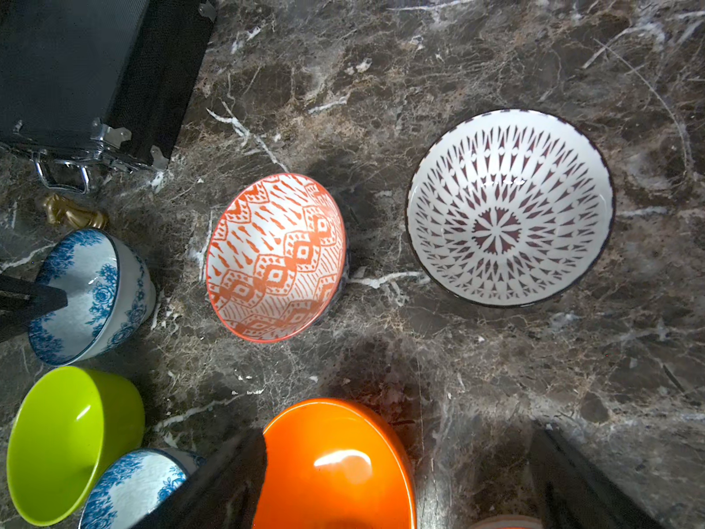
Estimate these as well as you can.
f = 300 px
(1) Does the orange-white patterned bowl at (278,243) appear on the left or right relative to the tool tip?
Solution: For the orange-white patterned bowl at (278,243), it's left.
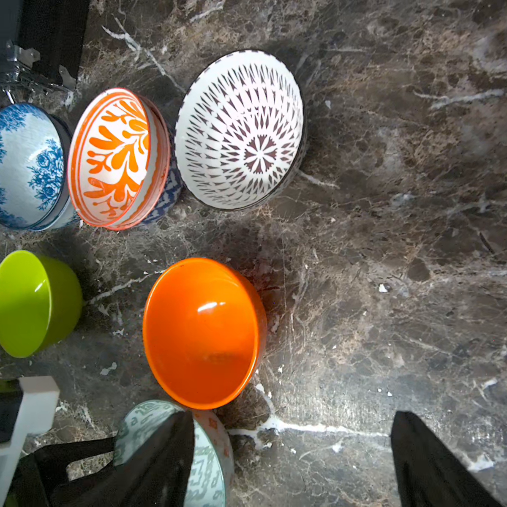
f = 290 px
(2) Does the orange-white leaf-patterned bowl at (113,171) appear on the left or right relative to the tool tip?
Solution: For the orange-white leaf-patterned bowl at (113,171), it's left.
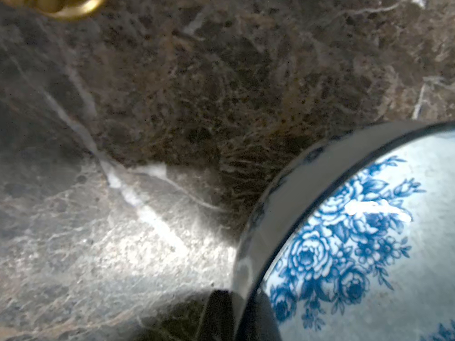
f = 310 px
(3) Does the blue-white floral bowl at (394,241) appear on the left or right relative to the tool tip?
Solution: For the blue-white floral bowl at (394,241), it's right.
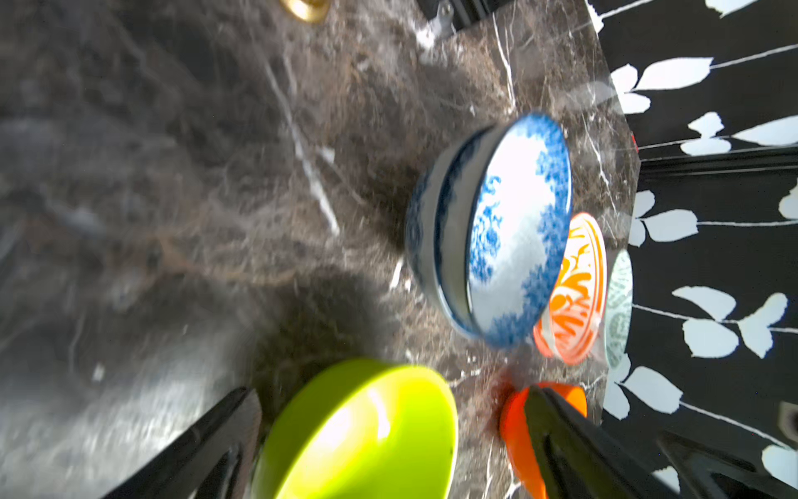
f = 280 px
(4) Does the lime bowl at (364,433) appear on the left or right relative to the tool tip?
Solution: For the lime bowl at (364,433), it's left.
